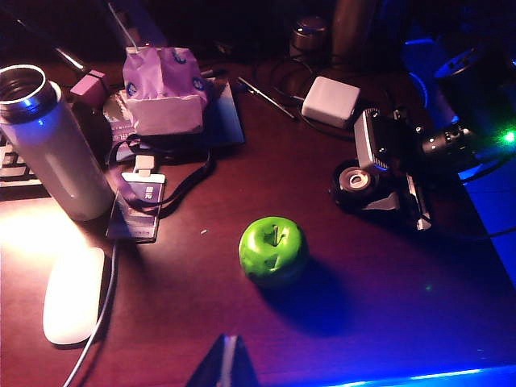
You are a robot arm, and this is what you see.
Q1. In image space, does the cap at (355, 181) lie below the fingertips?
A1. No.

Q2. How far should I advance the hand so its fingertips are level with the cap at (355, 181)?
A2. Around 37.1 cm to go.

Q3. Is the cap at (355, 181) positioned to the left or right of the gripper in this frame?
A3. Right, judging by the image.

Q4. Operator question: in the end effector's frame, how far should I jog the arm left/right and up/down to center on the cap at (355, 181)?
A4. Shift 12.6 cm to the right and 14.2 cm down.

